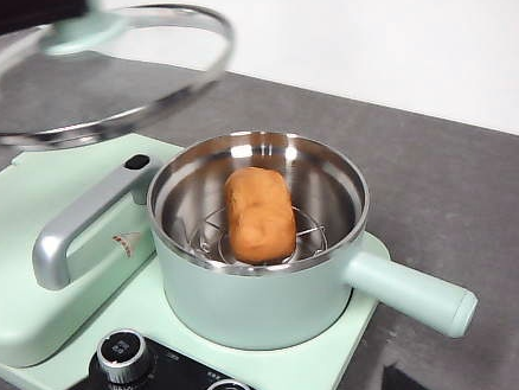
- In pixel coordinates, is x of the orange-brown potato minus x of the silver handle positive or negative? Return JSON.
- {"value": "positive"}
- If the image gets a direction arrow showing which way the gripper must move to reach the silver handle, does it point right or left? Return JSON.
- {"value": "left"}
